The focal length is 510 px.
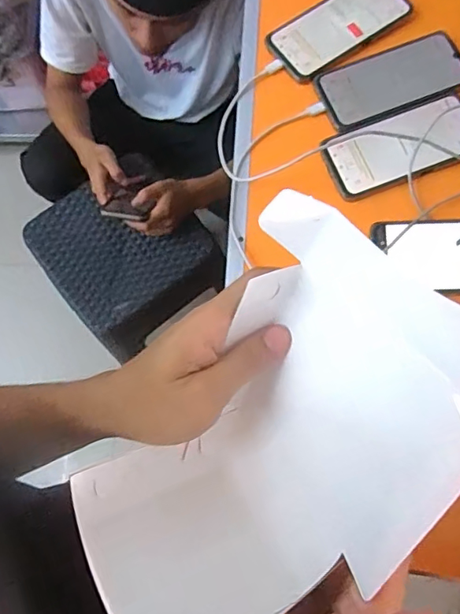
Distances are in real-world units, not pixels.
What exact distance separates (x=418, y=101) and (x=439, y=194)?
4.52 inches

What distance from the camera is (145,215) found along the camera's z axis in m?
0.89

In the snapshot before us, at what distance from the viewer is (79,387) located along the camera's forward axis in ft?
1.06

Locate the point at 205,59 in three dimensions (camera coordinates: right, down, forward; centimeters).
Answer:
(-4.5, -48.9, 104.1)

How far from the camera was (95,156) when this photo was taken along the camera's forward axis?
96.5 cm

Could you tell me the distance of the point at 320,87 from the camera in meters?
0.59

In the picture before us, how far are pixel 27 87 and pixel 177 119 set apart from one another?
54.2 centimetres

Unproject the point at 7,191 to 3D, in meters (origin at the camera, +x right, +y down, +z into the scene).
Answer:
(-0.721, -0.373, 1.754)

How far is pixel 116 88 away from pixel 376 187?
892 mm

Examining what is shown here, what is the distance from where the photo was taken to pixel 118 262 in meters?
0.97

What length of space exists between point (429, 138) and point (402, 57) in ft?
0.39

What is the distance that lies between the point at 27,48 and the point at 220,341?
1.31m

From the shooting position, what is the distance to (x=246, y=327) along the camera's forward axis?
0.935 ft

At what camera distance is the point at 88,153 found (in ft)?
3.20

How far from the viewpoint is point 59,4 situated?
38.65 inches

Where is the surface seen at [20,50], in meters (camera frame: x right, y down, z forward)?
(-0.503, -0.620, 1.308)

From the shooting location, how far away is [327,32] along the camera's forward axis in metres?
0.61

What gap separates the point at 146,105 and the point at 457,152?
2.781 ft
